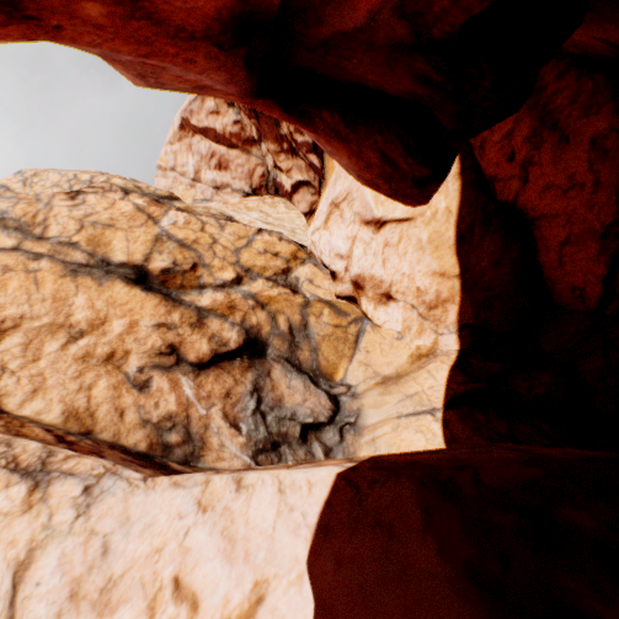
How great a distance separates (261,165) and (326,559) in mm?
29957

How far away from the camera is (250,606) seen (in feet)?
14.3

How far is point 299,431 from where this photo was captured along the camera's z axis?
46.3 feet

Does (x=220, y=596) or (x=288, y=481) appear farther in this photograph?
(x=288, y=481)

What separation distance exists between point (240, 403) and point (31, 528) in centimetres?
736

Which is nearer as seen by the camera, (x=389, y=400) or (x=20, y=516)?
(x=20, y=516)

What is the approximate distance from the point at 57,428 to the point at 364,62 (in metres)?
11.9

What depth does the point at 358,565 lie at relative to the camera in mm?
4083

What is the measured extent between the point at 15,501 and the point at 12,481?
2.09 ft

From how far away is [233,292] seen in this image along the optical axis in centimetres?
1601

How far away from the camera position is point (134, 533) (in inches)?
270

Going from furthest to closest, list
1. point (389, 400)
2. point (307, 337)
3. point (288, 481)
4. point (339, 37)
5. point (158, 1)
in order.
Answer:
point (307, 337) > point (389, 400) > point (288, 481) > point (339, 37) > point (158, 1)

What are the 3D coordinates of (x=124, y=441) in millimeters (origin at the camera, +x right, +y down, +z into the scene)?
(-5679, 4045, 11634)

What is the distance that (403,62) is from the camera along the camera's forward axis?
4.18 meters

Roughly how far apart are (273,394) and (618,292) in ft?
35.3

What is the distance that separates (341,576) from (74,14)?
505cm

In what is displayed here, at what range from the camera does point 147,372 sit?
43.5 ft

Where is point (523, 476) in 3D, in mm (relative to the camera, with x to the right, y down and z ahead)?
(2074, 1639, 3917)

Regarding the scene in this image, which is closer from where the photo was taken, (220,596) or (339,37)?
(339,37)

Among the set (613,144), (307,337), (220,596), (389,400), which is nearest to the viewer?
(220,596)

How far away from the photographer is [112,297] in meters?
14.4

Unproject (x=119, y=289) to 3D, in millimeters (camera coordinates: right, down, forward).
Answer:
(-7246, -732, 14621)

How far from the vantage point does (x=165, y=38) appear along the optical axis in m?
2.49
